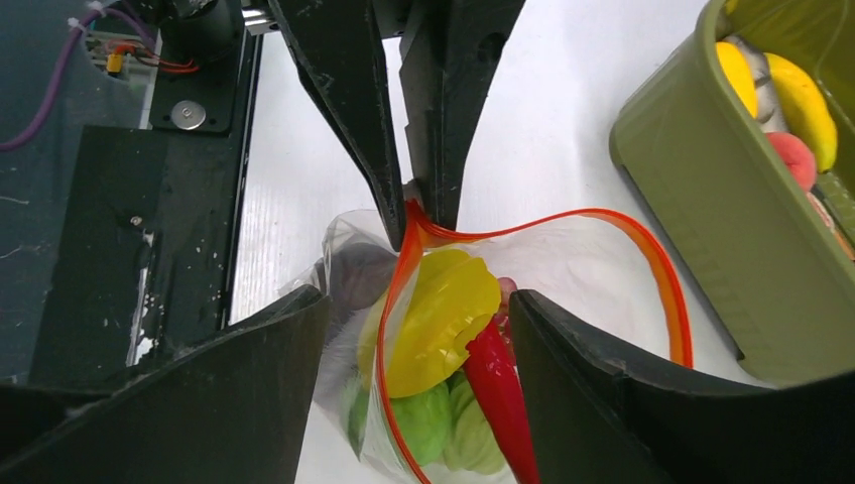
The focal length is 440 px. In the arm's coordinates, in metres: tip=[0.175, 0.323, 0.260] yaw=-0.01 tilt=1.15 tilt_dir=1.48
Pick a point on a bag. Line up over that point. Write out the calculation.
Bag: at (413, 358)
Spot straight below the gripper: (408, 300)
Offset right in the image: about 0.013 m
Offset up in the image: about -0.021 m
Image right, in the arm's axes = (cos(yaw), sin(yaw)) = (cos(-0.01), sin(-0.01)) = (1.000, -0.010)
Image up, in the arm's axes = (-sin(yaw), cos(yaw)) = (0.010, 1.000)
Move = offset right * image right + offset up * image up = 0.013 * (1.000, -0.010) + (-0.021) * (0.010, 1.000) = (0.013, -0.021) m
Target = tip + move = (0.175, 0.323) + (0.013, -0.021) = (0.188, 0.302) m
Distance to move = sqrt(0.013^2 + (-0.021)^2) = 0.025 m
Lined up before moving (within 0.02 m)? 0.025 >= 0.02, so no
